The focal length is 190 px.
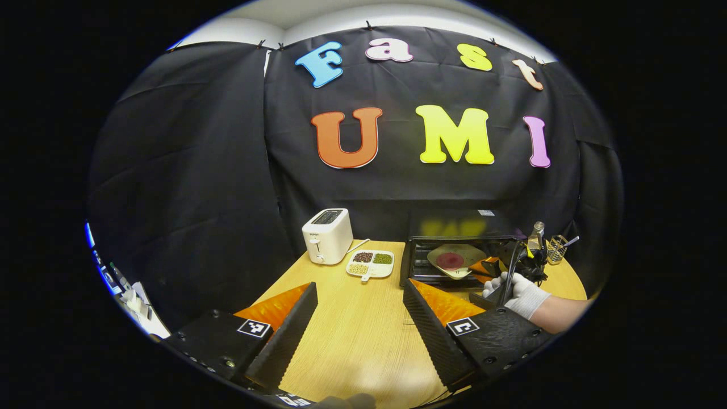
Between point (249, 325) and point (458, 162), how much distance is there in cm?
76.6

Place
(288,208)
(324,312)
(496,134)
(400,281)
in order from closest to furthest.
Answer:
(324,312), (400,281), (496,134), (288,208)

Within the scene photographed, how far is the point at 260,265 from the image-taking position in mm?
677

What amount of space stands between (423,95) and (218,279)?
1.16 metres

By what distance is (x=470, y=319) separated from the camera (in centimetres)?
6.6

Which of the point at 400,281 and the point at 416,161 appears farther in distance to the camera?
the point at 416,161

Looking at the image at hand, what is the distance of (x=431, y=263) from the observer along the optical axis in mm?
462

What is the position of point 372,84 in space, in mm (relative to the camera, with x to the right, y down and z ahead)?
(45, -579, 588)

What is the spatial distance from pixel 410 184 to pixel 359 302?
516mm

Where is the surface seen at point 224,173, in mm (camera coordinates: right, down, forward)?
(-493, -141, 504)

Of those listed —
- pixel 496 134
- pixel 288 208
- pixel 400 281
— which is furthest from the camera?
pixel 288 208

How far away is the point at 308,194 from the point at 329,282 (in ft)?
1.43

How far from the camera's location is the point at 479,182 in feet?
2.04

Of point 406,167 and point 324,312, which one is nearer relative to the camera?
point 324,312

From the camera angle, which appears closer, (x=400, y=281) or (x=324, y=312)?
(x=324, y=312)

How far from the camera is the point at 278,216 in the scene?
2.454ft

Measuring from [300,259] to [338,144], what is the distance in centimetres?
52.3

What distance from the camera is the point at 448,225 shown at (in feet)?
1.38

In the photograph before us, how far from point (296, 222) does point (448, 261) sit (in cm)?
67.3

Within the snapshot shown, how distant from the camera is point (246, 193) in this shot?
1.967 feet

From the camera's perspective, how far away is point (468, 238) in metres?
0.34

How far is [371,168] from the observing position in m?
0.70

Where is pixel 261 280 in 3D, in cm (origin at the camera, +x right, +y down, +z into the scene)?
(-45.9, 37.8, 67.7)
